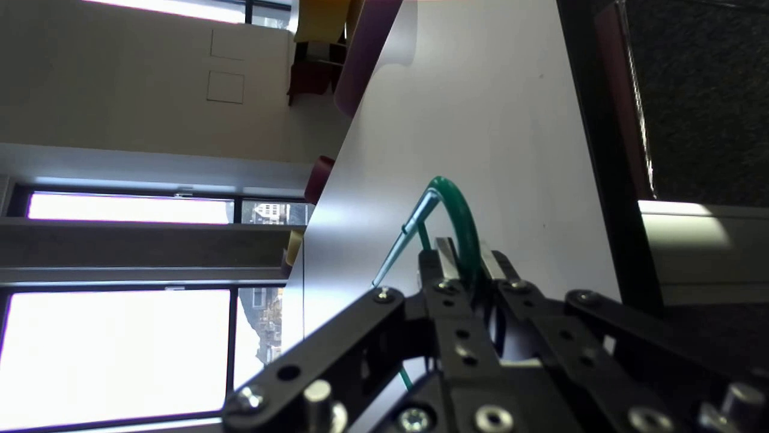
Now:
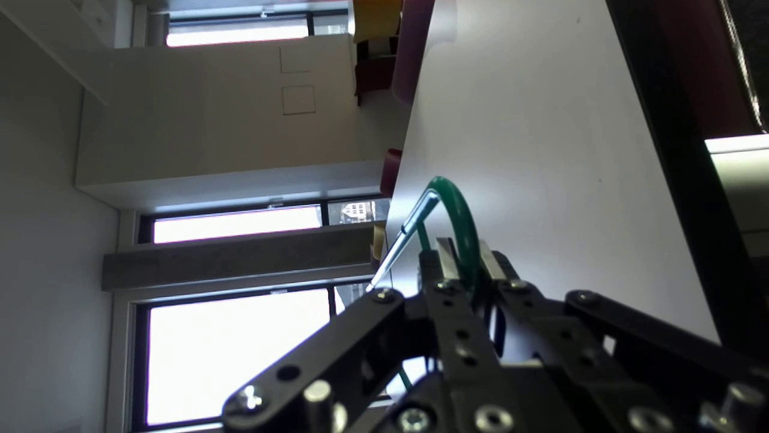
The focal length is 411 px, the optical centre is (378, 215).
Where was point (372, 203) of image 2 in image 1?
[287, 206]
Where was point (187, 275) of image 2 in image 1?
[66, 260]
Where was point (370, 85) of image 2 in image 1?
[304, 87]
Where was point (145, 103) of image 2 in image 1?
[40, 58]
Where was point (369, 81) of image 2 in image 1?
[304, 83]
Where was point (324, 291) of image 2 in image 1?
[226, 292]
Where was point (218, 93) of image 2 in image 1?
[134, 63]
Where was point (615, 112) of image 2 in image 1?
[566, 166]
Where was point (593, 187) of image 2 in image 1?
[536, 230]
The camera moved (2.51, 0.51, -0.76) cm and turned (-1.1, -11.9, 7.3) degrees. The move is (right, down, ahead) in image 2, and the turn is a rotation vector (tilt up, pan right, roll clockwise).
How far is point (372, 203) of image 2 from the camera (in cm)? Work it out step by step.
In image 1: (287, 206)
Lens distortion: small
Without the rotation = (287, 206) rotated by (1.1, 11.9, -7.3) degrees = (373, 204)
Shift in x = 373 - 372 = 1 px, too small to triangulate
Estimated depth ≈ 388.9 cm
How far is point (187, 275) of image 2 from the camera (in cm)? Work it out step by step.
In image 1: (66, 260)
Lens distortion: small
Without the rotation = (66, 260) rotated by (1.1, 11.9, -7.3) degrees = (190, 277)
Shift in x = 190 - 187 = 3 px, too small to triangulate
Estimated depth ≈ 332.2 cm
